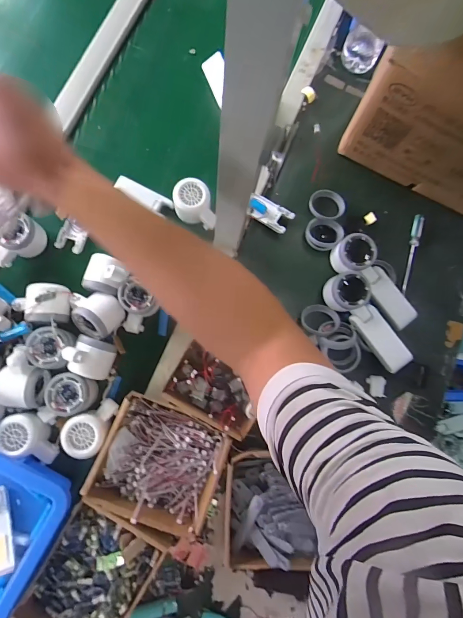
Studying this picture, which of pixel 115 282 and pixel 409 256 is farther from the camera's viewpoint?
pixel 409 256

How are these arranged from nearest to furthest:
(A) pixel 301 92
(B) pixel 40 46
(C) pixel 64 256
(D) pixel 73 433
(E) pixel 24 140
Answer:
1. (E) pixel 24 140
2. (D) pixel 73 433
3. (C) pixel 64 256
4. (A) pixel 301 92
5. (B) pixel 40 46

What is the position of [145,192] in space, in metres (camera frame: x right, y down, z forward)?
(-0.144, -0.196, 0.559)

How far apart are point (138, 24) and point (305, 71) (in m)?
0.320

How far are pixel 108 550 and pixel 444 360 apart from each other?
1.881 ft

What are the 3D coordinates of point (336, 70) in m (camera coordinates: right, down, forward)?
(0.202, -0.456, 0.640)

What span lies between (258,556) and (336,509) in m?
0.330

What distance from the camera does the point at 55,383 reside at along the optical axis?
468 mm

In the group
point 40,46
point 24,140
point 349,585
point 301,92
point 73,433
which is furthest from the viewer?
point 40,46

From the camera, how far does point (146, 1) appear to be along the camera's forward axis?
609 mm

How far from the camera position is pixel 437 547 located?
0.526ft

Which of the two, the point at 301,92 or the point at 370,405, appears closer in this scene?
the point at 370,405

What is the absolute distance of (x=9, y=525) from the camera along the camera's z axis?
1.524ft

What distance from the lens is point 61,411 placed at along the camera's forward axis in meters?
0.463

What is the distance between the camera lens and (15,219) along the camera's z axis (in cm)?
49.6

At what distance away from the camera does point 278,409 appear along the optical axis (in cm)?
26.5

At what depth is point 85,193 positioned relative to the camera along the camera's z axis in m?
0.288

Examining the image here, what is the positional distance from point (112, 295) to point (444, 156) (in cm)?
53.5

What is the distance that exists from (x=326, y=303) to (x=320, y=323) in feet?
0.116

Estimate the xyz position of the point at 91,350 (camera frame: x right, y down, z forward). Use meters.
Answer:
(-0.200, 0.059, 0.477)

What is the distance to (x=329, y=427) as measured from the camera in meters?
0.240

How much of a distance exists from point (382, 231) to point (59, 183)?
552 millimetres

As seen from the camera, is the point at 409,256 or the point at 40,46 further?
the point at 40,46
